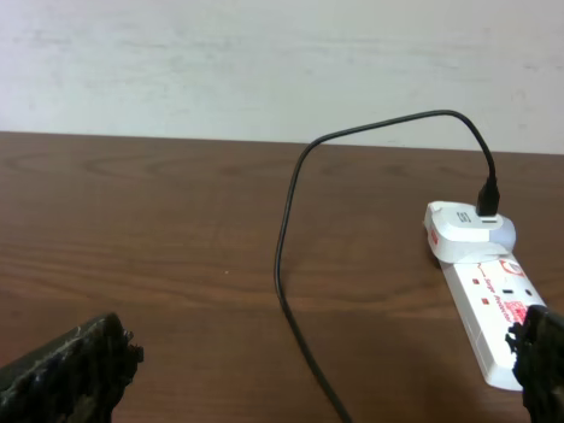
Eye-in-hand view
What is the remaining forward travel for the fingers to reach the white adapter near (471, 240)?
21.3 cm

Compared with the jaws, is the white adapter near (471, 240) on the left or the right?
right

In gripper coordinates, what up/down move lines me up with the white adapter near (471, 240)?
9.2 cm down

